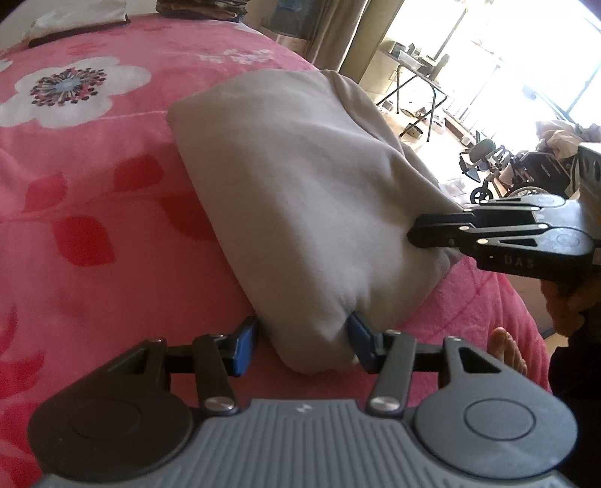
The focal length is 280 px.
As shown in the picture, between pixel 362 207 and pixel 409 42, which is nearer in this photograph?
pixel 362 207

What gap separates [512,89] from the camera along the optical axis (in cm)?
167.6

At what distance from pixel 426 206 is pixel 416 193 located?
15mm

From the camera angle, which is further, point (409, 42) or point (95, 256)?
point (409, 42)

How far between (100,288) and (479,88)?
3035 millimetres

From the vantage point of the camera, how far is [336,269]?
0.158 metres

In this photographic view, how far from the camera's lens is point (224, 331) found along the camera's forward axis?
6.16 inches

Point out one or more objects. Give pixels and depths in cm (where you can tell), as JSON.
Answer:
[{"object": "pink flowered blanket", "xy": [94, 244], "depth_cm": 15.0}, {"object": "beige fleece garment", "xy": [301, 188], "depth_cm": 17.3}, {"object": "folding table", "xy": [417, 76]}, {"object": "wheelchair", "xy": [526, 172], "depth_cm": 119.0}]

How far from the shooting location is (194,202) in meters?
0.198

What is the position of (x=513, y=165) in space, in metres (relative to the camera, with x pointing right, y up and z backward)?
(1.265, 0.551, -1.262)

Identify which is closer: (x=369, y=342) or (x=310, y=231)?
(x=369, y=342)

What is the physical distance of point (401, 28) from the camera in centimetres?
133.9

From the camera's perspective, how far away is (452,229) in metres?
0.187

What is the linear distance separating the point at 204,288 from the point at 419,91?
2.509 m

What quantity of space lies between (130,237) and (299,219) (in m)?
0.115

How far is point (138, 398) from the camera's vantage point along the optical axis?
5.6cm

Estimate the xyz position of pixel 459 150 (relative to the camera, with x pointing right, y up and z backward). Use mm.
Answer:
(1447, 979, -2148)

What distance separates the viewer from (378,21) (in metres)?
1.282
